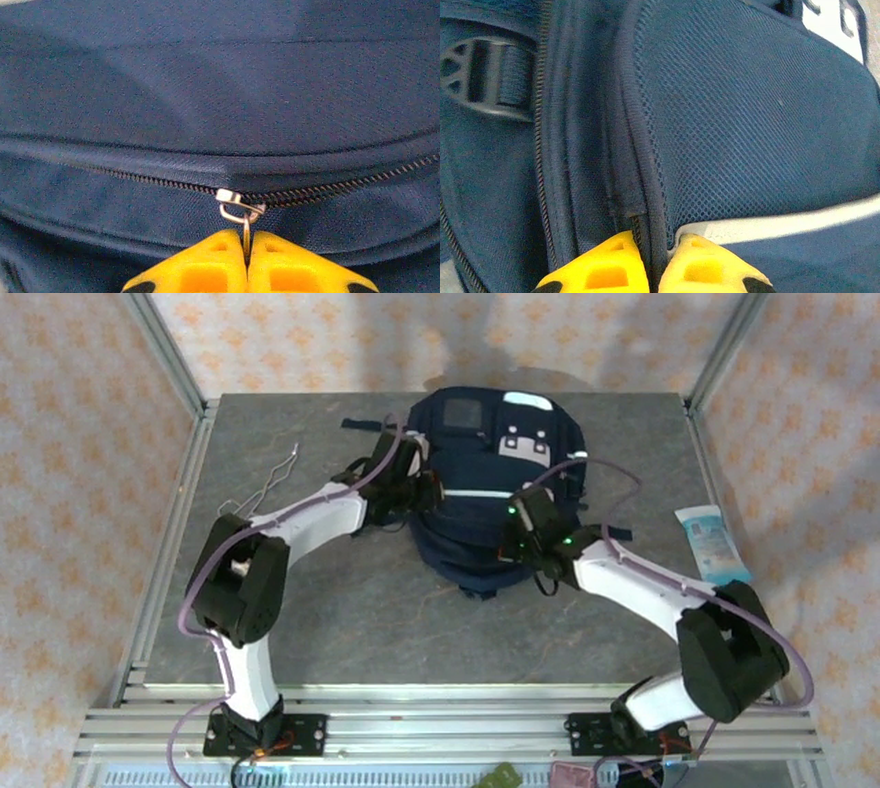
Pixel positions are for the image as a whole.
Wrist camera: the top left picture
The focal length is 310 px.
[request] tell me up or down in the wrist image to point at the zipper slider seen at (231, 198)
[reply] up
